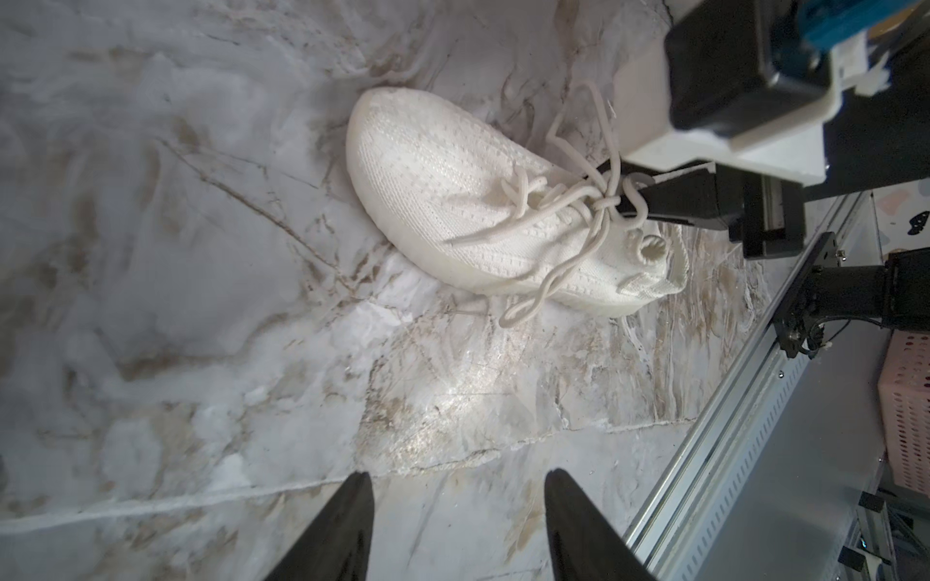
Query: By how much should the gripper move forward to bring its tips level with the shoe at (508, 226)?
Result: 0.118m.
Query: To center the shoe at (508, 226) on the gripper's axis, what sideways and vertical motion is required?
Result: Right by 0.027m; up by 0.041m.
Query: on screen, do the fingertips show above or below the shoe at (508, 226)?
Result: Below.
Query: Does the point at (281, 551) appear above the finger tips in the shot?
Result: No.
